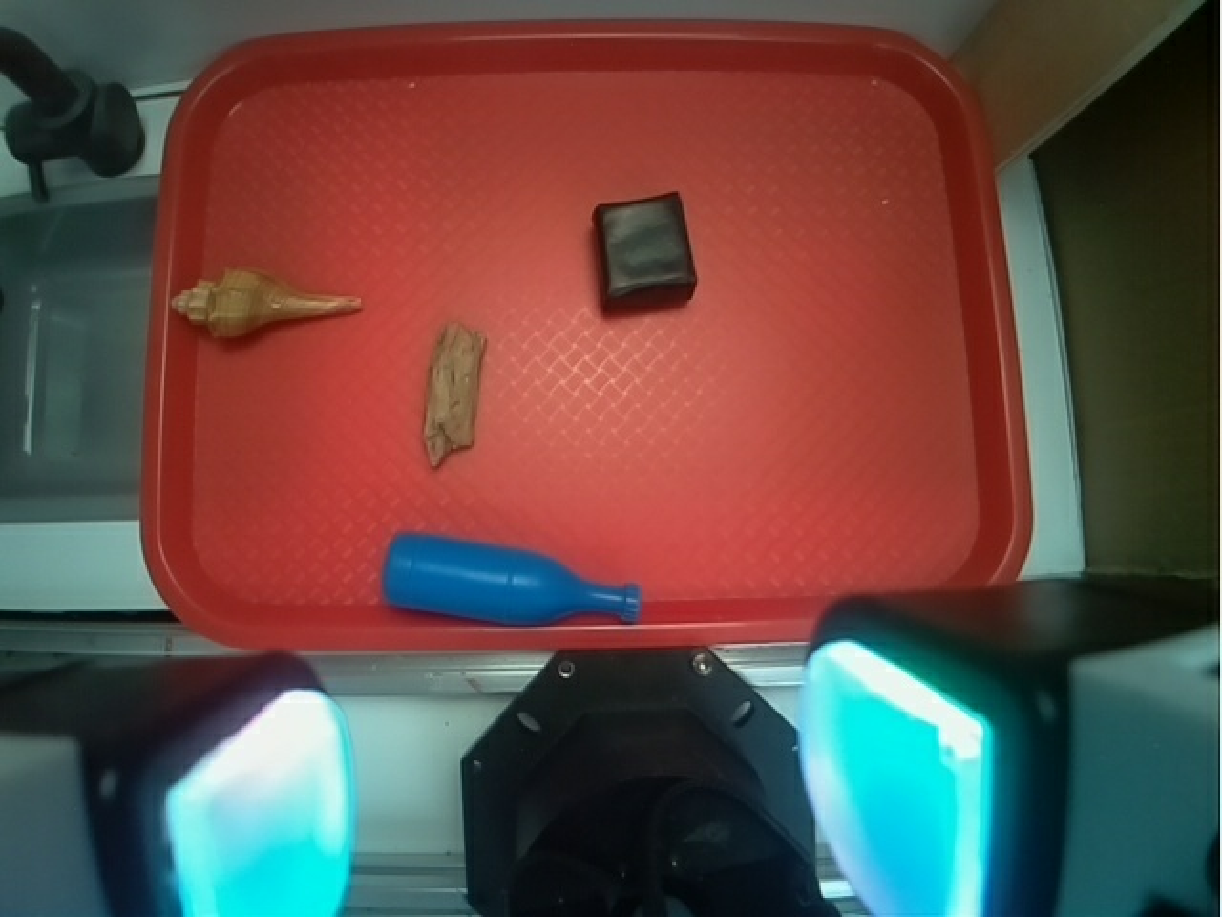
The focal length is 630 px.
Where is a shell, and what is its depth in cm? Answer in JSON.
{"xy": [249, 300], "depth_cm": 27.6}
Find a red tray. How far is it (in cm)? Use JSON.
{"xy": [778, 444], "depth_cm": 29.5}
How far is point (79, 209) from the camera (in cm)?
30.6
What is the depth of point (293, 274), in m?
0.30
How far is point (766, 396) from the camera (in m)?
0.30
